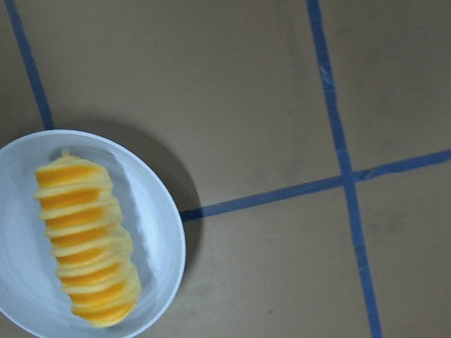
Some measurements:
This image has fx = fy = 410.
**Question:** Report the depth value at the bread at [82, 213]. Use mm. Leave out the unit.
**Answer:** 331

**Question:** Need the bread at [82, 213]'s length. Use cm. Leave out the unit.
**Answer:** 15.6

